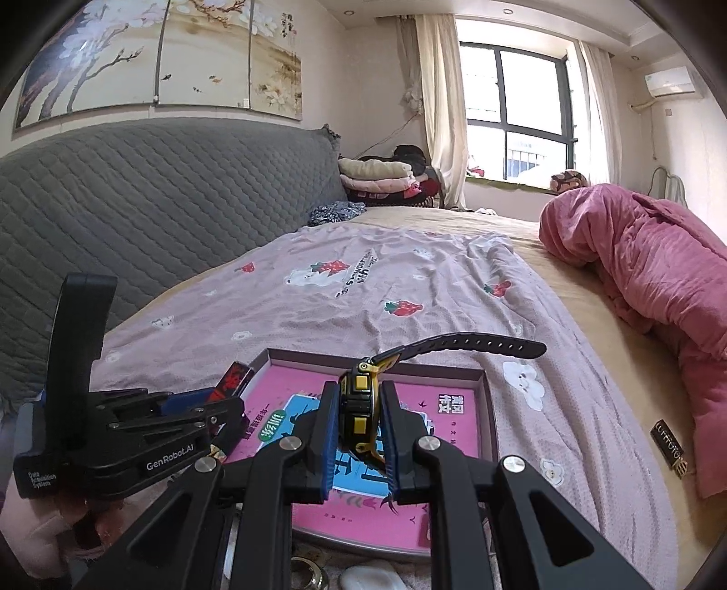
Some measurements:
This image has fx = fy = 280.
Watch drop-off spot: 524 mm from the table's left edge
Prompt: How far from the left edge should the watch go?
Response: 524 mm

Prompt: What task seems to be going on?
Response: Picking up or moving a watch

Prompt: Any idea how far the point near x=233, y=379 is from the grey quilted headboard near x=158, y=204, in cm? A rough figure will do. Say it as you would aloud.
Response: Seventy-three centimetres

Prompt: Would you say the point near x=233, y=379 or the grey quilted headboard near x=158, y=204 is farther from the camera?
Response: The grey quilted headboard

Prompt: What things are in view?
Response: Watch, pink folding table, bed, pink quilt, folded bedding, curtains, window, air conditioner, wall art, grippers

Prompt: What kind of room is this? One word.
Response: Bedroom

